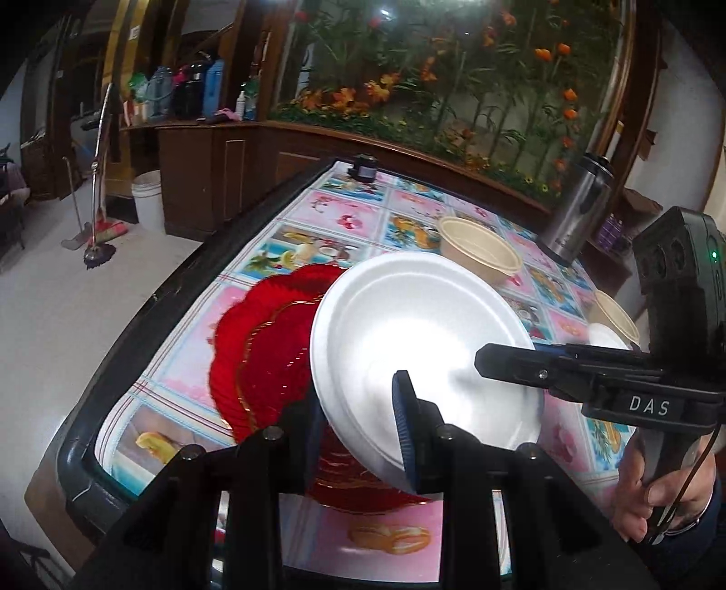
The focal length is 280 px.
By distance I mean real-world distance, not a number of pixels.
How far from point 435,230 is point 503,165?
114.6 centimetres

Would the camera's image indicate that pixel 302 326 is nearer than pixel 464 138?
Yes

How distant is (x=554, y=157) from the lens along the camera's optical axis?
112.1 cm

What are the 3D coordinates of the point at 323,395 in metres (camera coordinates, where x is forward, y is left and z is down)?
(0.101, 0.015, 0.034)

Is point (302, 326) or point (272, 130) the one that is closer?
point (302, 326)

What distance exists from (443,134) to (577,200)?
930 millimetres

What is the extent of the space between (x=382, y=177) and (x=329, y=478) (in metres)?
0.67

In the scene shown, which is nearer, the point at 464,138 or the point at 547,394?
the point at 547,394

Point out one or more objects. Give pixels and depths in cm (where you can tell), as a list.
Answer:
- beige bowl [482, 249]
- white foam plate [417, 345]: 16.4 cm
- steel flask [581, 204]: 46.9 cm

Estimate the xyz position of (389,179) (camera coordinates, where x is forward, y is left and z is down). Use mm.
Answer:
(649, -69, -317)

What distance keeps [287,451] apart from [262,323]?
0.14 metres

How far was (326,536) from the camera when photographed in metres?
0.12

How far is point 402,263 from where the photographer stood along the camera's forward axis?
6.03 inches

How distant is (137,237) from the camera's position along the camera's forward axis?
4.463 ft

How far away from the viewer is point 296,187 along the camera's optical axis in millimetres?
488

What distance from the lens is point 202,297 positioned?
0.796 feet

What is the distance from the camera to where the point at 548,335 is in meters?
0.34

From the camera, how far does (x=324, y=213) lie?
1.403 feet
